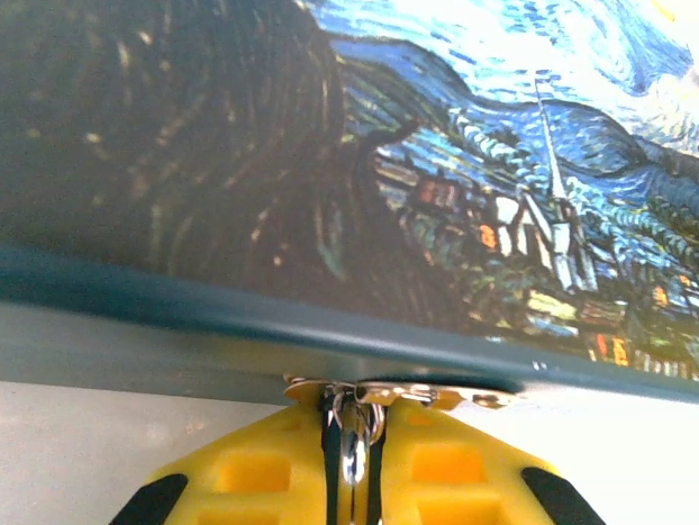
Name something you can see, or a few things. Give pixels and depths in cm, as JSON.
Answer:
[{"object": "padlock", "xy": [352, 451], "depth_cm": 7.1}]

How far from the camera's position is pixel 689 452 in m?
0.189

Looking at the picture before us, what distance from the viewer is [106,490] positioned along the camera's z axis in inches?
3.44

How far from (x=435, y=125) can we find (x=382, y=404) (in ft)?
0.155

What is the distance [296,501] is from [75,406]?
0.060 meters

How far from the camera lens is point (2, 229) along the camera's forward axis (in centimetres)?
3.7

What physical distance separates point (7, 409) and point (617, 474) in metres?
0.187

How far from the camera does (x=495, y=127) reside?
70mm

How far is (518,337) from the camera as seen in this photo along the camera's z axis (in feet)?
0.201

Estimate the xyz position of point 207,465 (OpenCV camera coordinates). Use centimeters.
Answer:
(-2.1, 3.0, 6.5)

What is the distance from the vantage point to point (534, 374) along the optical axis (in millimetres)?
62

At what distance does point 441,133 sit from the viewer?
0.067 metres

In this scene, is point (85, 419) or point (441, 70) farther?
point (85, 419)

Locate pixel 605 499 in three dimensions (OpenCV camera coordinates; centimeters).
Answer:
(8.9, 8.3, 15.4)

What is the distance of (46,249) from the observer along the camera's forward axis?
3.8 cm

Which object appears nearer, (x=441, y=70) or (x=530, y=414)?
(x=441, y=70)

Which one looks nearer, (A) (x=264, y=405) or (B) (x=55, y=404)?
(B) (x=55, y=404)

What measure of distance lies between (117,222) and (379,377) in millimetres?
39
